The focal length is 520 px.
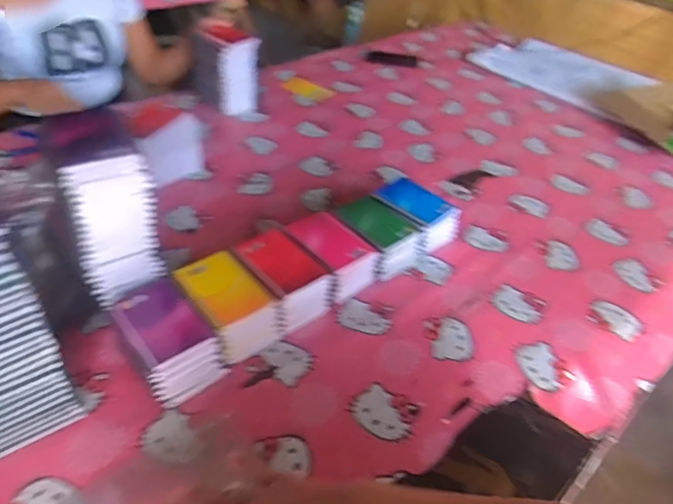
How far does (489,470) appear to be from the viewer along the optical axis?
0.65 m

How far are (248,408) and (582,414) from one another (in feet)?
1.51

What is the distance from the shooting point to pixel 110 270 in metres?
0.72

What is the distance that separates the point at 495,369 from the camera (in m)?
0.76

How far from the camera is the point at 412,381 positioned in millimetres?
734

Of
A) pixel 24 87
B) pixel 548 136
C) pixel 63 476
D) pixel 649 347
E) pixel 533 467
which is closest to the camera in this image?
pixel 63 476

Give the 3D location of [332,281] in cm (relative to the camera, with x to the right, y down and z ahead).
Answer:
(-0.6, 4.5, 78.0)

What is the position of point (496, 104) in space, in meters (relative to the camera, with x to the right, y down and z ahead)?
(0.486, -0.449, 1.582)

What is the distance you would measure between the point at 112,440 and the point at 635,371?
2.453 ft

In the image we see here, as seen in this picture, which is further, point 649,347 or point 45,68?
point 45,68

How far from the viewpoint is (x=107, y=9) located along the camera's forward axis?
50.31 inches

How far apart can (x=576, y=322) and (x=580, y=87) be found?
4.281 feet

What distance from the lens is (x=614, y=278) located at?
98.4 cm

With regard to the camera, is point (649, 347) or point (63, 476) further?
point (649, 347)

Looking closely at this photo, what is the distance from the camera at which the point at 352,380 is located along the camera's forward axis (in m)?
0.72

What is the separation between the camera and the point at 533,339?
82.0 centimetres

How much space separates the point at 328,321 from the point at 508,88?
1.23 meters

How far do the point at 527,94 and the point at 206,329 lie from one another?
1.44 m

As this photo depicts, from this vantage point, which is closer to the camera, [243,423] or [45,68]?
[243,423]

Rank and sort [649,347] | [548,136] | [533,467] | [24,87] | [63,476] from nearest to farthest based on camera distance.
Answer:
[63,476]
[533,467]
[649,347]
[24,87]
[548,136]

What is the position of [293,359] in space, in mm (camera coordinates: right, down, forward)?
(-61, 153, 741)

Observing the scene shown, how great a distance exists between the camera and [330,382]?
0.72 metres

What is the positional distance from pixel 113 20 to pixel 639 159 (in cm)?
143.2
